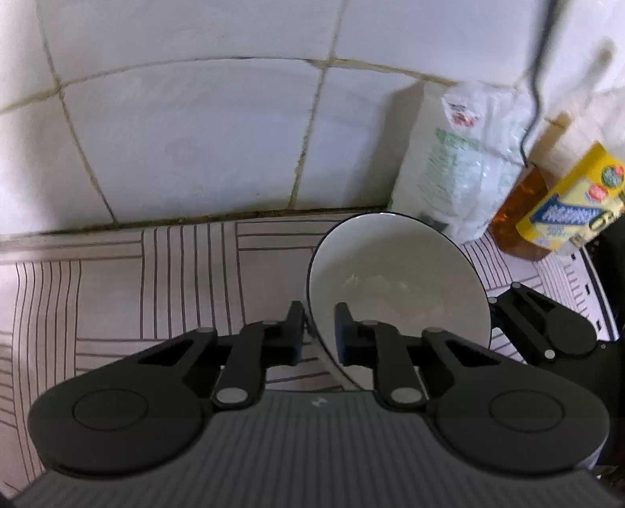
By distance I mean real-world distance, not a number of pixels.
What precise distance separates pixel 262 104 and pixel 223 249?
10.4 cm

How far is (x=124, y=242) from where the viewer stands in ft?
0.620

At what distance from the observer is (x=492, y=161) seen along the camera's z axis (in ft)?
0.552

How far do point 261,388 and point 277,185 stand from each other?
168 millimetres

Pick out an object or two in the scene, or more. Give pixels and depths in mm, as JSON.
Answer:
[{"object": "white bowl", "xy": [397, 289], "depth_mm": 189}, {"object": "striped mat", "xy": [155, 281], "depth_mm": 182}, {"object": "oil bottle", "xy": [569, 206], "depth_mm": 197}]

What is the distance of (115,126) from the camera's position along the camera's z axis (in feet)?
0.436

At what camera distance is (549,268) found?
27.6cm

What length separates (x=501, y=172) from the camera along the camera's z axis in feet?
0.582

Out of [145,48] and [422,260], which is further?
[422,260]

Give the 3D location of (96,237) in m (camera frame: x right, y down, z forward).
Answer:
(-0.167, -0.011, 0.185)

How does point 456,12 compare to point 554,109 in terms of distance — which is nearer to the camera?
point 456,12

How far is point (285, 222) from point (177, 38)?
15.4cm

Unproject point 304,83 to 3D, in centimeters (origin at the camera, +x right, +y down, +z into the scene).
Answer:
(-0.5, -9.3, 14.3)

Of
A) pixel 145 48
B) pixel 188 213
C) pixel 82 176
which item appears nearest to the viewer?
pixel 145 48

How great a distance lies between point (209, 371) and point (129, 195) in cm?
16.2

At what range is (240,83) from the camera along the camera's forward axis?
0.135 metres

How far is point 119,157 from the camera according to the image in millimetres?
152

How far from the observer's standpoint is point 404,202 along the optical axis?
214 millimetres
